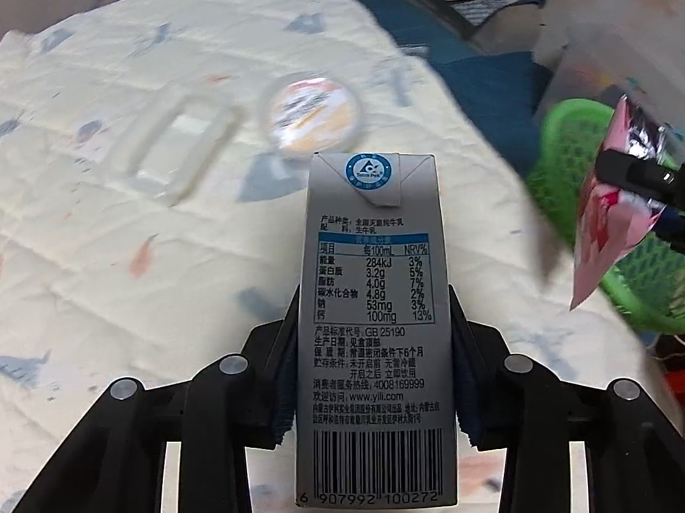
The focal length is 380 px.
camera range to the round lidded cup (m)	0.23
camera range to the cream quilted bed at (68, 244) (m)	0.18
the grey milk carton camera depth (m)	0.10
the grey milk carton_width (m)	0.04
